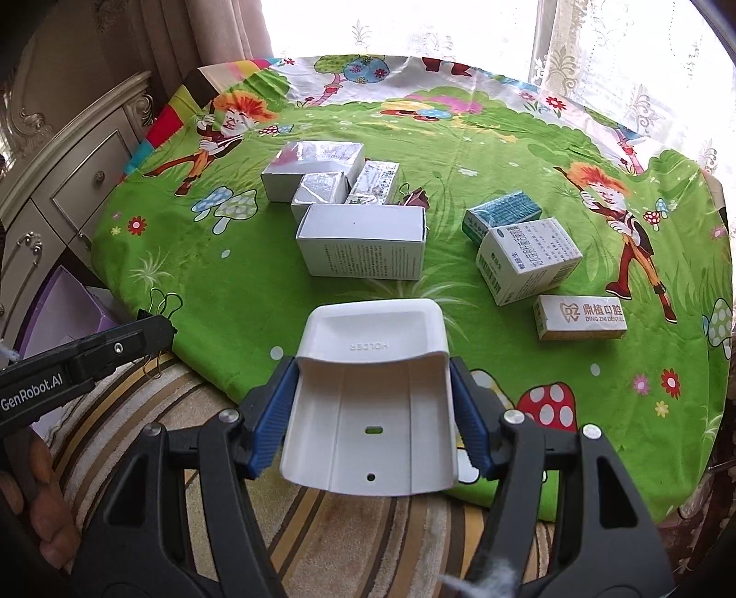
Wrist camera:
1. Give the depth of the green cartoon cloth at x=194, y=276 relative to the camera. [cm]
Roughly 21.9 cm.
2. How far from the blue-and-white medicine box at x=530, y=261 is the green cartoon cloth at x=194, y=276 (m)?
About 0.267 m apart.
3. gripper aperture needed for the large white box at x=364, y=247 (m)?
About 0.053 m.
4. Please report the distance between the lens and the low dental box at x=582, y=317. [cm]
Looks like 15.8 cm.
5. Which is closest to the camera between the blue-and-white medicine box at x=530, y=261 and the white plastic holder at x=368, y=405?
The white plastic holder is the nearer one.
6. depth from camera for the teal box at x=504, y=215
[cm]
Its depth is about 19.8 cm.
